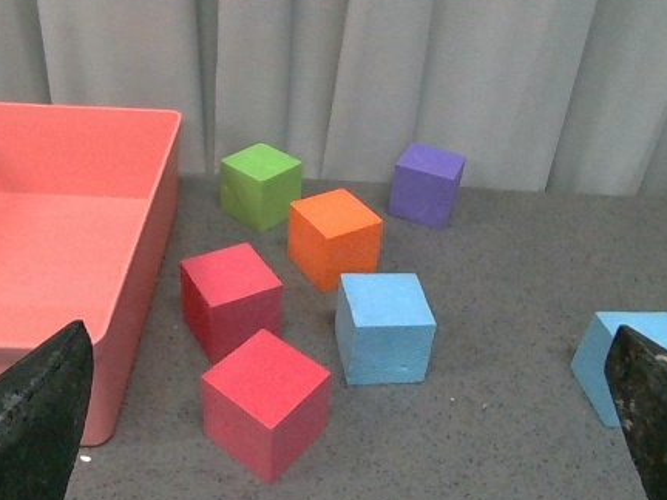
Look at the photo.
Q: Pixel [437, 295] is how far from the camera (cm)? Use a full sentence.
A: Pixel [437, 295] has a depth from the camera of 56.9 cm.
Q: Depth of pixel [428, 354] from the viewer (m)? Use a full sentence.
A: From where the picture was taken, pixel [428, 354] is about 0.462 m away.
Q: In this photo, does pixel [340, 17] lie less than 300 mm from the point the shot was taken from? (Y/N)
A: N.
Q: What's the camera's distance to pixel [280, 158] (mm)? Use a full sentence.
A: From where the picture was taken, pixel [280, 158] is about 630 mm away.
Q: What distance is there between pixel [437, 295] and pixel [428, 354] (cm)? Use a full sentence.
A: In the real scene, pixel [437, 295] and pixel [428, 354] are separated by 11.6 cm, point to point.
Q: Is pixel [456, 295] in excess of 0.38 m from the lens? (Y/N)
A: Y.
